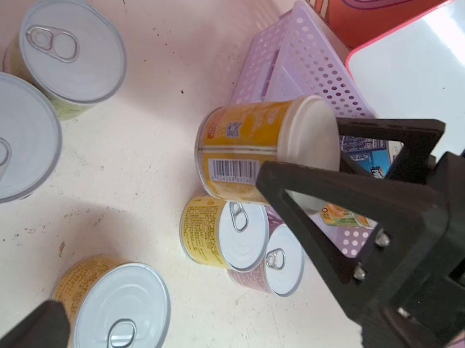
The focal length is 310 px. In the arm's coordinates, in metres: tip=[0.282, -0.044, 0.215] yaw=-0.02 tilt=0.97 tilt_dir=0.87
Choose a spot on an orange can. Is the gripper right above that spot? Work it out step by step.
Orange can: pixel (242, 146)
Spot straight below the gripper: (35, 260)
Gap right in the image ≈ 0.073 m
Gap up in the image ≈ 0.069 m
Image right, in the arm's axes = (cos(yaw), sin(yaw)) = (cos(-0.02), sin(-0.02)) = (1.000, -0.020)
Image up, in the arm's axes = (-sin(yaw), cos(yaw)) = (0.020, 1.000)
Move = gap right × image right + gap up × image up = 0.073 × (1.000, -0.020) + 0.069 × (0.020, 1.000) = (0.074, 0.068) m
New position = tip + move = (0.282, -0.044) + (0.074, 0.068) = (0.356, 0.024) m
Length of the move = √(0.074² + 0.068²) = 0.100 m
Lined up (within 0.02 m)? 0.100 ≥ 0.02, so no
